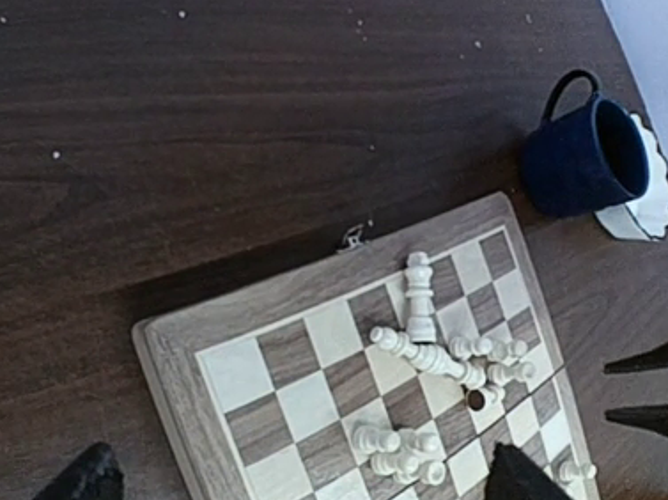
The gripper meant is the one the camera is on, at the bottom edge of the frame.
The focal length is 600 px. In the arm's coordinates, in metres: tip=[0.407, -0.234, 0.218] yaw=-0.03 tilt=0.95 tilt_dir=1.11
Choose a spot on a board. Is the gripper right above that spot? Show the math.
Board: pixel (266, 373)
Spot straight below the gripper: (85, 428)
Gap right in the picture ≈ 0.085 m
Gap up in the picture ≈ 0.034 m
Picture right, in the arm's axes = (cos(yaw), sin(yaw)) = (cos(-0.03), sin(-0.03)) = (1.000, -0.030)
Picture up, in the arm's axes = (-sin(yaw), cos(yaw)) = (0.030, 1.000)
Move = gap right × picture right + gap up × picture up = 0.085 × (1.000, -0.030) + 0.034 × (0.030, 1.000) = (0.086, 0.031) m
Goal = tip + move = (0.407, -0.234) + (0.086, 0.031) = (0.493, -0.203) m
Length of the move = √(0.086² + 0.031²) = 0.091 m
Lined up (within 0.02 m)? 0.091 ≥ 0.02, so no
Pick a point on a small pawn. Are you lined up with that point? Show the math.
Small pawn: pixel (367, 437)
Spot straight below the gripper: (85, 428)
Gap right in the picture ≈ 0.147 m
Gap up in the picture ≈ -0.001 m
Picture right, in the arm's axes = (cos(yaw), sin(yaw)) = (cos(-0.03), sin(-0.03)) = (1.000, -0.030)
Picture up, in the arm's axes = (-sin(yaw), cos(yaw)) = (0.030, 1.000)
Move = gap right × picture right + gap up × picture up = 0.147 × (1.000, -0.030) + (-0.001) × (0.030, 1.000) = (0.147, -0.005) m
Goal = tip + move = (0.407, -0.234) + (0.147, -0.005) = (0.554, -0.239) m
Length of the move = √(0.147² + (-0.005)²) = 0.147 m
Lined up (within 0.02 m)? 0.147 ≥ 0.02, so no
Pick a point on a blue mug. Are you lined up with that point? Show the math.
Blue mug: pixel (585, 162)
Spot straight below the gripper: (85, 428)
Gap right in the picture ≈ 0.332 m
Gap up in the picture ≈ 0.189 m
Picture right, in the arm's axes = (cos(yaw), sin(yaw)) = (cos(-0.03), sin(-0.03)) = (1.000, -0.030)
Picture up, in the arm's axes = (-sin(yaw), cos(yaw)) = (0.030, 1.000)
Move = gap right × picture right + gap up × picture up = 0.332 × (1.000, -0.030) + 0.189 × (0.030, 1.000) = (0.338, 0.179) m
Goal = tip + move = (0.407, -0.234) + (0.338, 0.179) = (0.745, -0.055) m
Length of the move = √(0.338² + 0.179²) = 0.382 m
Lined up (within 0.02 m)? 0.382 ≥ 0.02, so no
